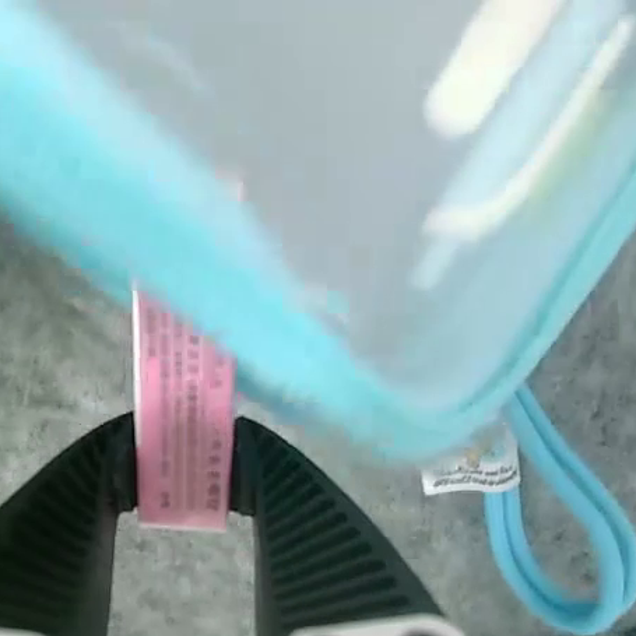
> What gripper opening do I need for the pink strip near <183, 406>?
Approximately 1.9 centimeters.
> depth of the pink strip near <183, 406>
Approximately 11.7 centimeters.
